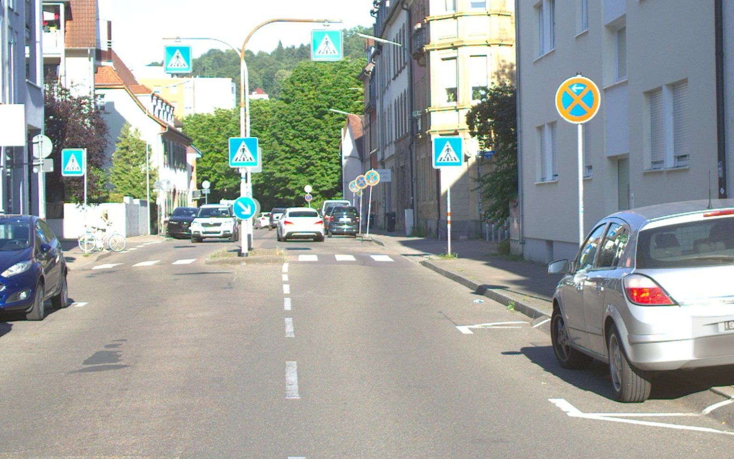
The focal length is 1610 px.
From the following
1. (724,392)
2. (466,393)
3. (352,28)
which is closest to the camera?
(724,392)

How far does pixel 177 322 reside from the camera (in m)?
21.2

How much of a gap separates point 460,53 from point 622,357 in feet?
156

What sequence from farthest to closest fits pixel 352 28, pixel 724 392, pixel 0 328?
pixel 352 28, pixel 0 328, pixel 724 392

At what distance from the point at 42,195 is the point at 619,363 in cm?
3651

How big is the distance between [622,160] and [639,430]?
18.4 metres

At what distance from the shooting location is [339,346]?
17.4 meters

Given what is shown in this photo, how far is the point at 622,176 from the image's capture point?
2911 centimetres

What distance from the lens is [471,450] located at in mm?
10182

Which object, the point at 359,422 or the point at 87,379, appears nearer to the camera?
the point at 359,422

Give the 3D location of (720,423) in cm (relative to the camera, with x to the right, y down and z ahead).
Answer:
(251, 137, 1140)

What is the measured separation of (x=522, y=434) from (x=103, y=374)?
5.27 metres

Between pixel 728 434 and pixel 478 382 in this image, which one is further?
pixel 478 382

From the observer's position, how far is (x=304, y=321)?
69.6 ft

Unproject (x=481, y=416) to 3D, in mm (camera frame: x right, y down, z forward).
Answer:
(833, 1349, 11668)

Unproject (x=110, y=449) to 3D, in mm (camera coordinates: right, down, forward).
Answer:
(-1602, 1371, 10100)

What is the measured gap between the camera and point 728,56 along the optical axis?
2165cm

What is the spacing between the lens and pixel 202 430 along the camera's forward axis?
1084cm

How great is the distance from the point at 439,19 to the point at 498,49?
572 cm

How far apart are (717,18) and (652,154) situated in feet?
14.7

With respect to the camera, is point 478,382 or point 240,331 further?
point 240,331

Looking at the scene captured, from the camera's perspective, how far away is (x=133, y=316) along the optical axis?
895 inches

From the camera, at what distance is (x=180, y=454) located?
9.81 m
